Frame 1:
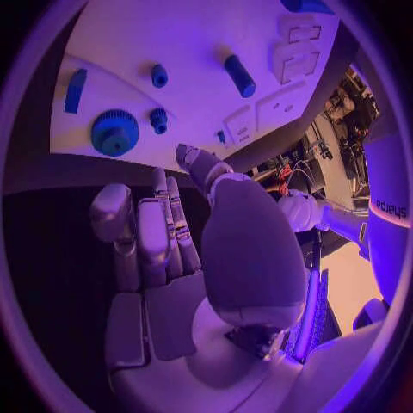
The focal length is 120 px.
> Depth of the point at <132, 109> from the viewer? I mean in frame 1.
9.9cm.
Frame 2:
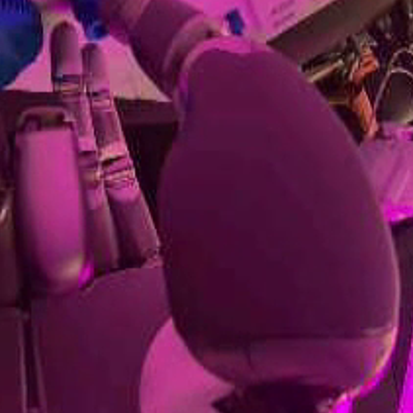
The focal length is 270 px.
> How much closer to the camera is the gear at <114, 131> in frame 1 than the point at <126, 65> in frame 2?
10.0cm.
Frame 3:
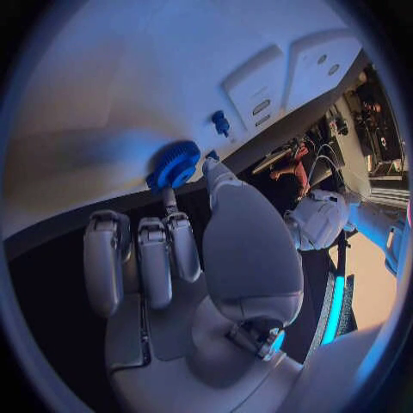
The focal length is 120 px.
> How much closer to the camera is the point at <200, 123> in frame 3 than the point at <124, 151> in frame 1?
2.3cm.
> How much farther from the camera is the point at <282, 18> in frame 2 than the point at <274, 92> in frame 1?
9.1cm.
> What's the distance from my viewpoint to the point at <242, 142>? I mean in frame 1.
27.7cm.
